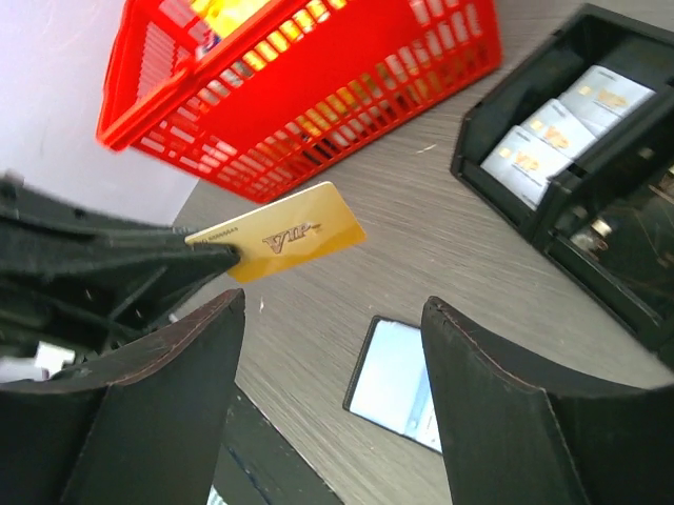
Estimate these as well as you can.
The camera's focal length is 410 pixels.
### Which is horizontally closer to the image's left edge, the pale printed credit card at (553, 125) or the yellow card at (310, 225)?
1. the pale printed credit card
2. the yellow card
2

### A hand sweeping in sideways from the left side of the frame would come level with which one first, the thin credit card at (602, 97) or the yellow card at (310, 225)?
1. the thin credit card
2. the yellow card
2

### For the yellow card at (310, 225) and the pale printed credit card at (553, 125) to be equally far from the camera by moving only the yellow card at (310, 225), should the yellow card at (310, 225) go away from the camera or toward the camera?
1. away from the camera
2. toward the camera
1

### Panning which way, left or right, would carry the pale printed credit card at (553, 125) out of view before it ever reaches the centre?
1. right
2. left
2

